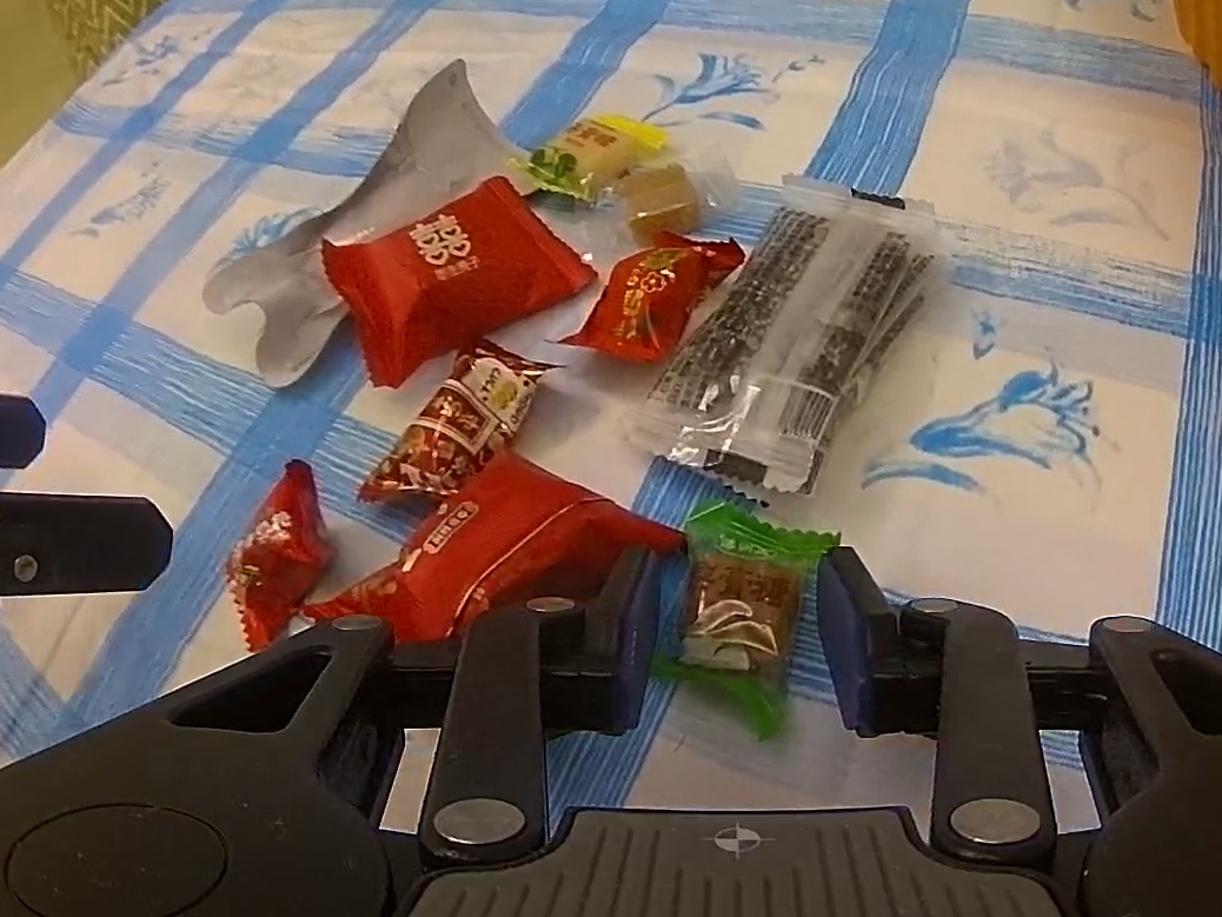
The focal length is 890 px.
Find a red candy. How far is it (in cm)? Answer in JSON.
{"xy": [473, 267], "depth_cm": 22.2}
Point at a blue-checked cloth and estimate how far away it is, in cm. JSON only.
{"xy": [1147, 405], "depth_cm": 19.2}
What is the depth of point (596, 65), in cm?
31.5
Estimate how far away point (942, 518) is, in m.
0.183
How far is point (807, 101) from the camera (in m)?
0.282
